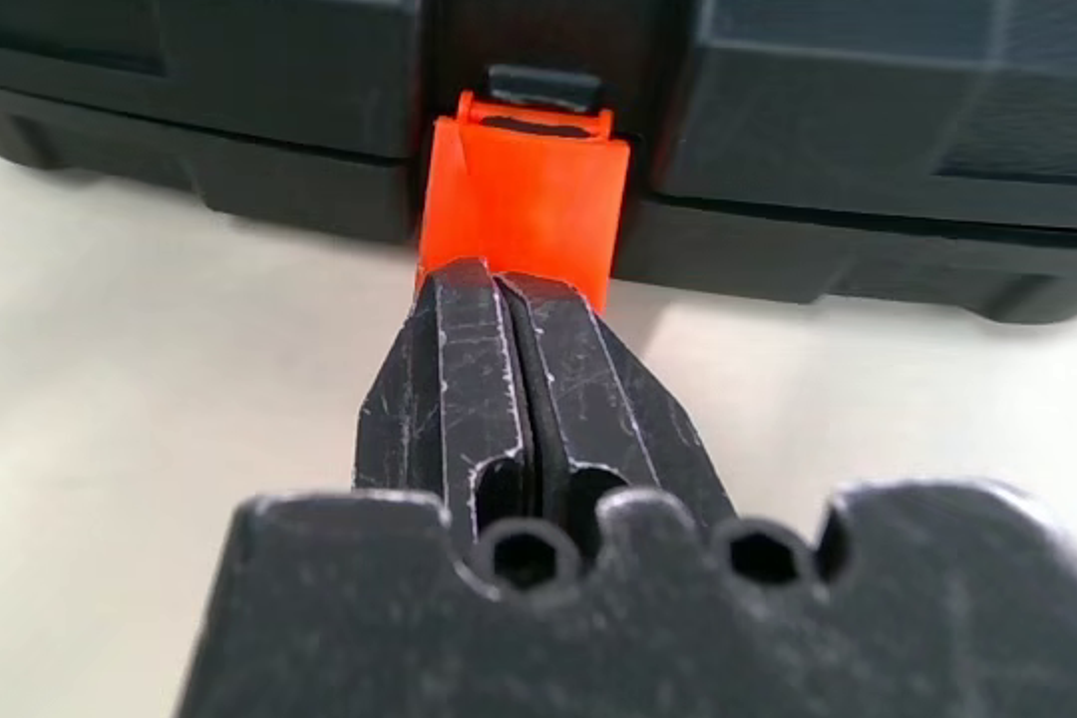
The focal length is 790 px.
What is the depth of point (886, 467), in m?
0.125
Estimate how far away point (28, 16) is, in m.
0.120
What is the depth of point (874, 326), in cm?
14.1
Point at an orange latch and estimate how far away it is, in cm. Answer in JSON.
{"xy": [519, 198], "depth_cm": 10.3}
